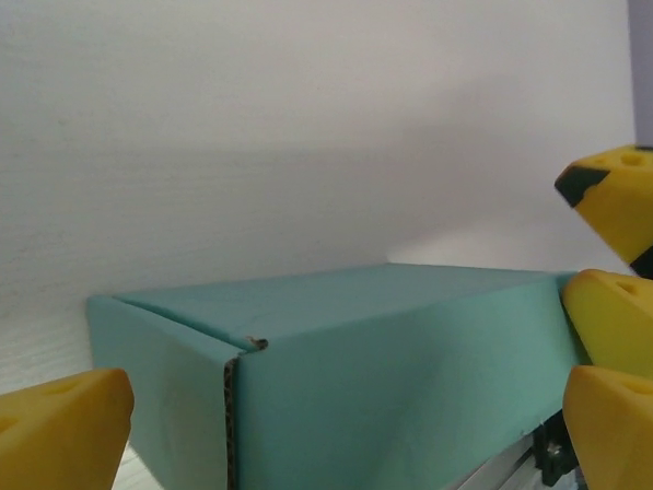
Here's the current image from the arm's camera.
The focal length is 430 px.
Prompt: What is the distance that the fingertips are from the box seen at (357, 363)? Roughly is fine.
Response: roughly 1 cm

